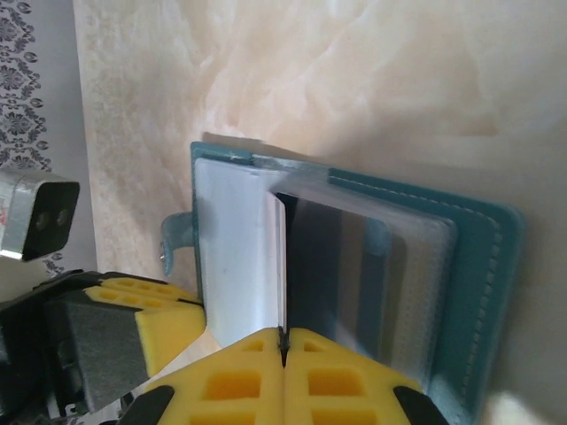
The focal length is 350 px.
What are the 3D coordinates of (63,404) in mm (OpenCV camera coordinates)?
(-114, 97, 178)

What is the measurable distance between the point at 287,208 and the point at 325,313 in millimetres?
40

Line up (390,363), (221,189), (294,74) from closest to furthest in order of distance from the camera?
(390,363) < (294,74) < (221,189)

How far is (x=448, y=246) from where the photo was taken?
0.281 ft

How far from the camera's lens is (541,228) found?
7.3 cm

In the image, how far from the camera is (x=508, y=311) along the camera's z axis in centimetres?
8.0

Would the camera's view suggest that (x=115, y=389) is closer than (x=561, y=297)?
No

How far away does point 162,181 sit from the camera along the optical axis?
0.248 meters

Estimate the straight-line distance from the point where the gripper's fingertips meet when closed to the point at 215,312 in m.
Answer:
0.100

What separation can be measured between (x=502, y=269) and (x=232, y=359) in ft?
0.208

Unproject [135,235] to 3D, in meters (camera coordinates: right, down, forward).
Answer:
(-0.136, 0.017, 0.321)

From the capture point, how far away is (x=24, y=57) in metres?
0.467

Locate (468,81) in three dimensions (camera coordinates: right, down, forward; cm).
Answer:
(4.3, -3.1, 8.0)

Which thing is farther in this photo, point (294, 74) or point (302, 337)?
point (294, 74)

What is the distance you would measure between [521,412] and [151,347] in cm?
15.5

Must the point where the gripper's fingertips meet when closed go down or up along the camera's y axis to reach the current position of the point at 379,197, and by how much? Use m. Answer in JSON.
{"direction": "up", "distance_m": 0.041}

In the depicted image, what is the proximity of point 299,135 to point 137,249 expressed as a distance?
24.9cm

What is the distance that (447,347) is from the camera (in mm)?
91

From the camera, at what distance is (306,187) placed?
121 mm

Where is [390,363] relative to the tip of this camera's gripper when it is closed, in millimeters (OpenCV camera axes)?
(31, 8, 10)

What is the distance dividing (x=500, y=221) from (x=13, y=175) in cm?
20.2

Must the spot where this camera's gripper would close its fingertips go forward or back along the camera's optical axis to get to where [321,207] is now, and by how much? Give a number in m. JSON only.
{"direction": "forward", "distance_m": 0.023}

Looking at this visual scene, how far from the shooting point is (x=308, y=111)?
4.85 inches

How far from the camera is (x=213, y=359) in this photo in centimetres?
7.3

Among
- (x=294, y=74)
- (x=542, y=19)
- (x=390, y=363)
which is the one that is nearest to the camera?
(x=542, y=19)

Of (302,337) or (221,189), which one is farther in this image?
(221,189)

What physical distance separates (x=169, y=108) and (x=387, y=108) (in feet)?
0.536
